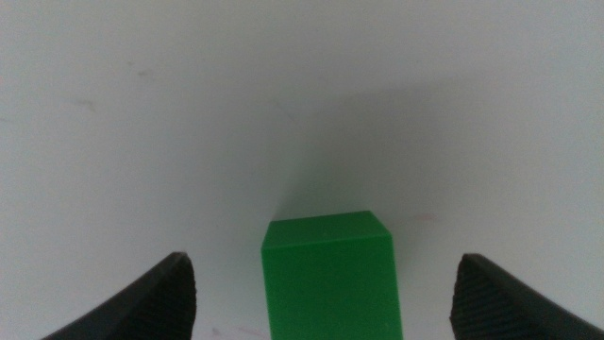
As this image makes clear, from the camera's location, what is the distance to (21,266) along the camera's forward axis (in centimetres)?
20.3

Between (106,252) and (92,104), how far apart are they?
70mm

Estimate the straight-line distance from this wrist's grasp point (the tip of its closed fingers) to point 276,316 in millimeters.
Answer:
48

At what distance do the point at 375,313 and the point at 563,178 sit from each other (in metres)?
0.11

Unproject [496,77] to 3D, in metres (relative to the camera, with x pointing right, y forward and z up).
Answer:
(0.093, 0.197, 0.043)

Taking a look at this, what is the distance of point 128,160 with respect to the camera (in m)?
0.20

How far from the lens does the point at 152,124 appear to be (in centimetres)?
20.0

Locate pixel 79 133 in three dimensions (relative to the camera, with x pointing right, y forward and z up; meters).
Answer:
(-0.101, 0.200, 0.018)

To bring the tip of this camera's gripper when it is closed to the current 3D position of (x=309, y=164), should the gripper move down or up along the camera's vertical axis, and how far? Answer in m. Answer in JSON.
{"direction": "up", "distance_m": 0.036}

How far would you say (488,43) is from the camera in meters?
0.20

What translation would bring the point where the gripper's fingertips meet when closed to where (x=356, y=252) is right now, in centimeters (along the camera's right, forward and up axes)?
(1.5, 3.7, 0.3)

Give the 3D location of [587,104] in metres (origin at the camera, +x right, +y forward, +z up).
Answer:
(0.134, 0.197, 0.031)

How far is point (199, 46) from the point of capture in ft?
0.65

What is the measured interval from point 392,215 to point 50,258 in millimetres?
163

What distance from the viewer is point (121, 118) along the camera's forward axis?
20.0 centimetres

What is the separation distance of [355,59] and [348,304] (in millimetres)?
109

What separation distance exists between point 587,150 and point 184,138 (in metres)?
0.19

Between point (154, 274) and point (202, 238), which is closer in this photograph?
point (154, 274)

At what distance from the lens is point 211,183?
0.20 metres

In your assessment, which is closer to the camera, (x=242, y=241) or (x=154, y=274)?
(x=154, y=274)

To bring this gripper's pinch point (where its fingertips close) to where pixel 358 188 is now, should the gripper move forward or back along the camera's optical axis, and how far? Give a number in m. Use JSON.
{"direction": "forward", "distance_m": 0.082}

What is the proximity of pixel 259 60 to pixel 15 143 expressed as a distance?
0.395 ft

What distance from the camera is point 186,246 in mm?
202

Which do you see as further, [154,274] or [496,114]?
[496,114]

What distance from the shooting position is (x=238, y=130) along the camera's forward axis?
0.20 m
